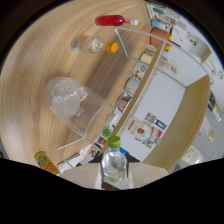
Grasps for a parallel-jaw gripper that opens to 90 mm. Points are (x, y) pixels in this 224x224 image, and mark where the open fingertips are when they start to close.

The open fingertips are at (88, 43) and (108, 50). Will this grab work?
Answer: Yes

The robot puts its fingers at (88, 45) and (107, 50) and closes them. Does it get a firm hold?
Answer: Yes

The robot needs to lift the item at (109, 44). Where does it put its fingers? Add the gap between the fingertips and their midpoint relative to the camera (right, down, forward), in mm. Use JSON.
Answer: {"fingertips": [[95, 61], [108, 32]], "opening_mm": 66, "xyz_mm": [-18, -119, 122]}

